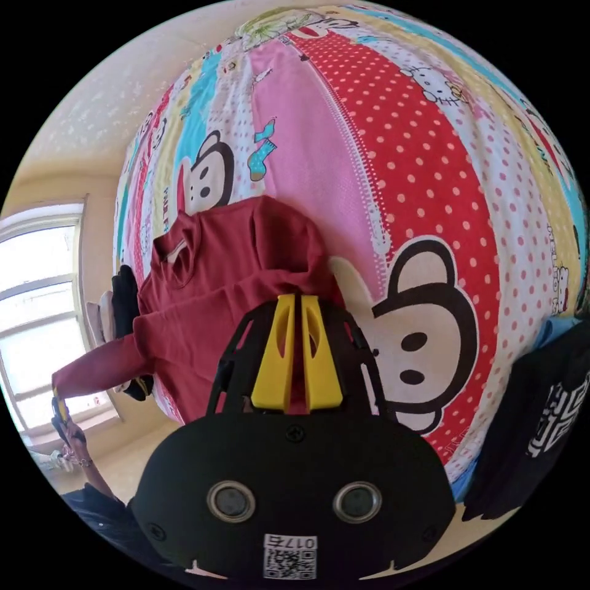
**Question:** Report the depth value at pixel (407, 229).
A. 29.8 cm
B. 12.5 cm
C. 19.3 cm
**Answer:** B.

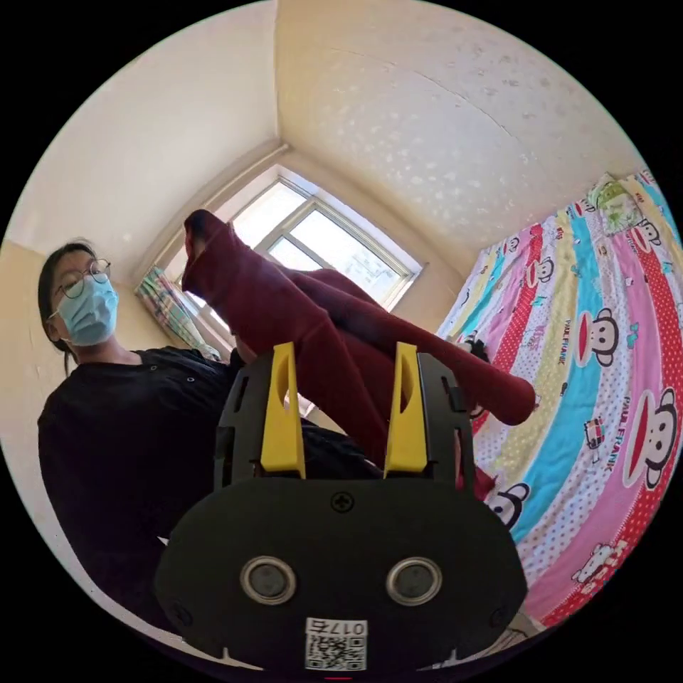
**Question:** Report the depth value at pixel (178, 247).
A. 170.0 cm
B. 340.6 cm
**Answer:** A.

